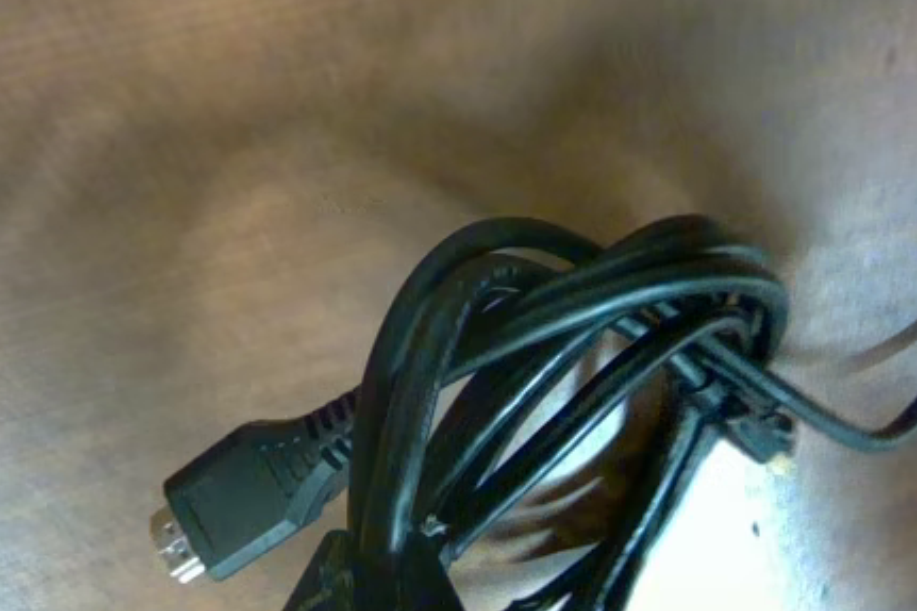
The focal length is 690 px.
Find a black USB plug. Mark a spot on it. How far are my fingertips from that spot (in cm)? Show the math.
Where the fingertips would meet: pixel (381, 569), depth ≈ 9.5 cm
Black USB plug: pixel (256, 484), depth ≈ 13.9 cm
Ahead = object depth - fingertip depth = 13.9 - 9.5 = 4.4 cm
Right of the fingertips ≈ -2.6 cm
Down from the fingertips ≈ -0.2 cm
Straight-line distance = √(ahead² + right² + down²) = √(4.4² + (-2.6)² + (-0.2)²) = 5.1 cm
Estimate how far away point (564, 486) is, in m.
0.20
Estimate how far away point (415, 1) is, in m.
0.16
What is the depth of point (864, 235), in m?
0.20
